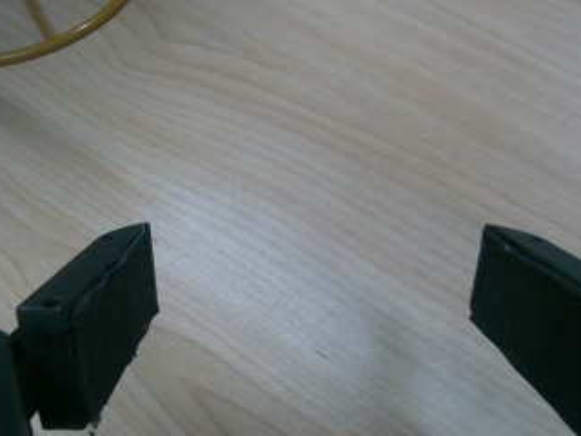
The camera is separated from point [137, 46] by 199 millimeters.
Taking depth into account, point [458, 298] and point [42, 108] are 198 millimeters apart.
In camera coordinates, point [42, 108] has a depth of 180 millimeters.
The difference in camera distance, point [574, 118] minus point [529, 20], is -29 millimeters.
